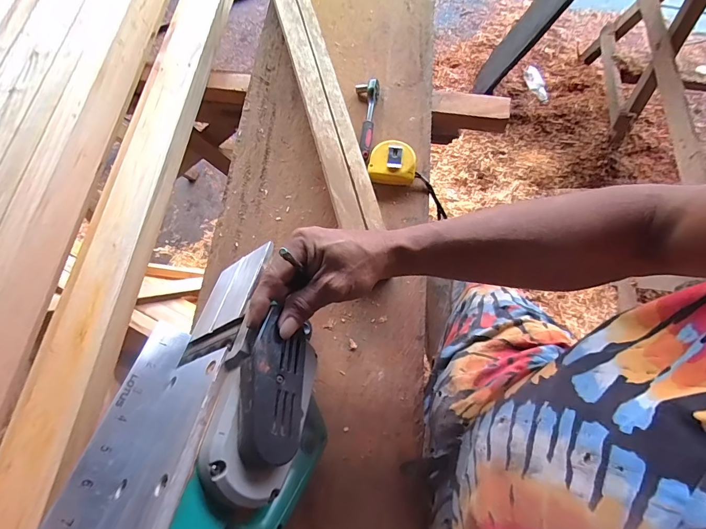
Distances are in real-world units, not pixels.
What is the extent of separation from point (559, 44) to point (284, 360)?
2.087 metres

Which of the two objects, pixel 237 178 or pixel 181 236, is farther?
pixel 181 236

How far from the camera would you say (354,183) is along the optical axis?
0.505 m

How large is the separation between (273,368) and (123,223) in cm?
41.4

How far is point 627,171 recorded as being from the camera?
1373 mm

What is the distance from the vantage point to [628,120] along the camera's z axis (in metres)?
1.288

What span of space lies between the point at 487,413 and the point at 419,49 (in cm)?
59.4

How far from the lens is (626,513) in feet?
0.733

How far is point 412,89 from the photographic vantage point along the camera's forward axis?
2.026ft

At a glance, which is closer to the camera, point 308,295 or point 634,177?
point 308,295

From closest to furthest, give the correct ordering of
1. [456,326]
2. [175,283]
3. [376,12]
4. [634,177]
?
1. [456,326]
2. [376,12]
3. [175,283]
4. [634,177]

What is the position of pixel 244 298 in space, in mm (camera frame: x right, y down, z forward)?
(-108, 34, 366)

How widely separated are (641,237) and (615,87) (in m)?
1.493

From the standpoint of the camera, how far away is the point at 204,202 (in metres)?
1.582

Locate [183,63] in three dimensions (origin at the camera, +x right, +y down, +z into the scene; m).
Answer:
(-0.316, -0.374, 0.685)

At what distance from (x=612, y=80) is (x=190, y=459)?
1779mm

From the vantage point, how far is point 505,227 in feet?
1.156

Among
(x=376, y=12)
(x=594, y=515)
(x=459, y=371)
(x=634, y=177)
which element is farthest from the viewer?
(x=634, y=177)

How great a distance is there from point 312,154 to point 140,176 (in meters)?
0.280

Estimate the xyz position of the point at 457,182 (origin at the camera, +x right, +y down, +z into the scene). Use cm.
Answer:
(41.4, -32.7, 146.1)

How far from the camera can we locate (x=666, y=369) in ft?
0.898

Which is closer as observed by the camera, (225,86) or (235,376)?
(235,376)

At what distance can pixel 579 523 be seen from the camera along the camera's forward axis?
0.237m
